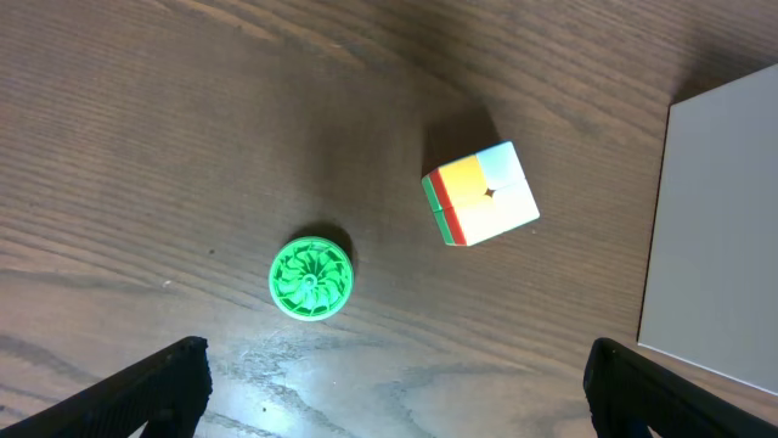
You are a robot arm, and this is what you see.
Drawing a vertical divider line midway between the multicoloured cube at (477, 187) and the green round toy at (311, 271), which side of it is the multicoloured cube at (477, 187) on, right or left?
right
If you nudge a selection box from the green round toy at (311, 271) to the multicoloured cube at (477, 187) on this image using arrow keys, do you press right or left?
right
